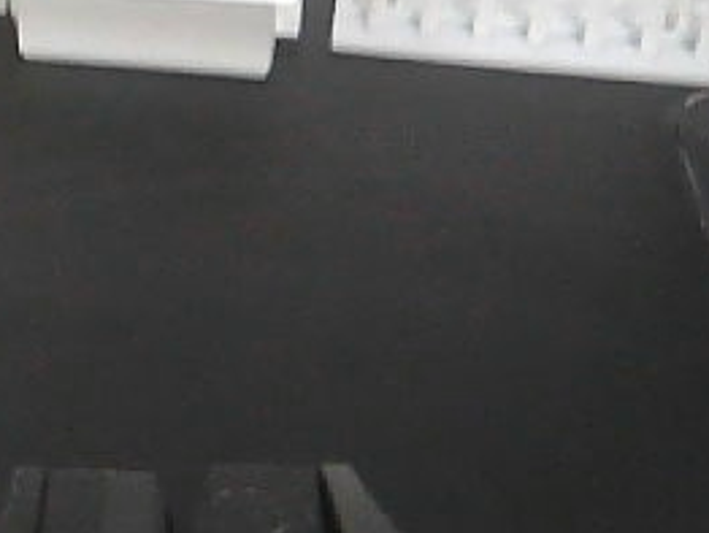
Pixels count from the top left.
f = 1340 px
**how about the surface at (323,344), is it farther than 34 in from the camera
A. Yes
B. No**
B.

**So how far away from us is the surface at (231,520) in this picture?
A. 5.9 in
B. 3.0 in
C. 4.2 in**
C.

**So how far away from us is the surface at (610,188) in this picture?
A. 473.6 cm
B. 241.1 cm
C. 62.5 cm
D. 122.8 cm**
C.

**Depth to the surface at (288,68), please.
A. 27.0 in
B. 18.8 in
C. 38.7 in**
A.

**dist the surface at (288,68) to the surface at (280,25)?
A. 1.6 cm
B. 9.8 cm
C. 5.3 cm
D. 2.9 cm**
D.

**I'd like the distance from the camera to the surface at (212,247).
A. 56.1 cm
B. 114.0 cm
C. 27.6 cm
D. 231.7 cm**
A.

